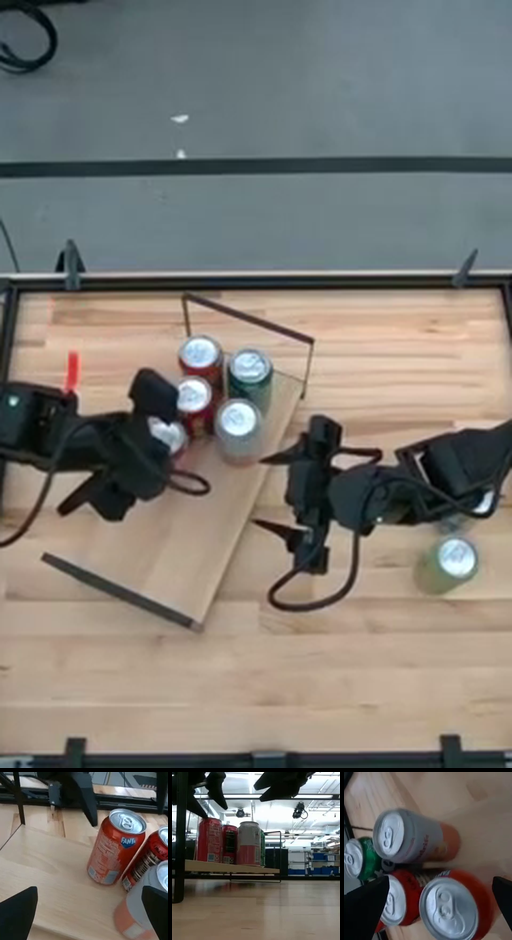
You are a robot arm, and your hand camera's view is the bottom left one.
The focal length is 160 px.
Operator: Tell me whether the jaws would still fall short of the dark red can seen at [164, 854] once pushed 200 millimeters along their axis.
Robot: No
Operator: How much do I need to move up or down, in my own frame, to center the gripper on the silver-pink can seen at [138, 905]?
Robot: Down by 63 millimeters
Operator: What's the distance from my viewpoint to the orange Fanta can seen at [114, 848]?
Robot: 232 millimeters
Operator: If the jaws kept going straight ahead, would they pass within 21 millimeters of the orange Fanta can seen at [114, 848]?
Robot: No
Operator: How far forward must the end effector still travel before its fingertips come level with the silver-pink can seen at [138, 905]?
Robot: 73 millimeters
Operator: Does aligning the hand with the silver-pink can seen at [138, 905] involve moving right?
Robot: Yes
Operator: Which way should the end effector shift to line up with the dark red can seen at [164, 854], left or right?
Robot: Right
